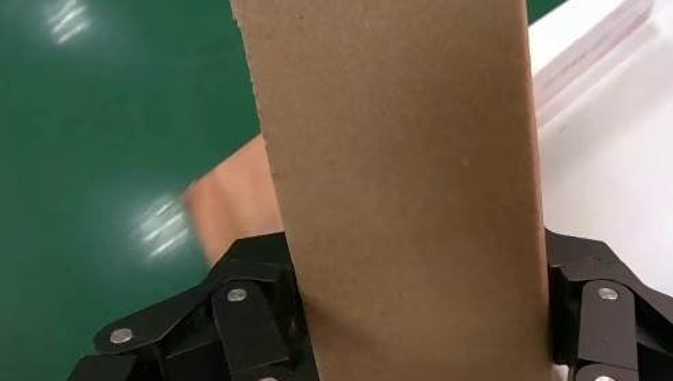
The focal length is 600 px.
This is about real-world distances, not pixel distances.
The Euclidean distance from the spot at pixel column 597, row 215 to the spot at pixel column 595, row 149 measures 6.8 centimetres.
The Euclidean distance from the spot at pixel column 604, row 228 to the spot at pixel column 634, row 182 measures 5.5 centimetres.
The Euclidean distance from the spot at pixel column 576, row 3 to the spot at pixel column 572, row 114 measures 11.8 centimetres.
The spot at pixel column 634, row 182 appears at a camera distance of 58.0 centimetres.
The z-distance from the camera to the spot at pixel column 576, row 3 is 61.4 centimetres.
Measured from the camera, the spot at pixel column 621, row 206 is 58.1 centimetres away.
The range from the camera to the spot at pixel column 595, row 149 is 59.7 centimetres.
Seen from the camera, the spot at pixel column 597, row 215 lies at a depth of 58.8 centimetres.
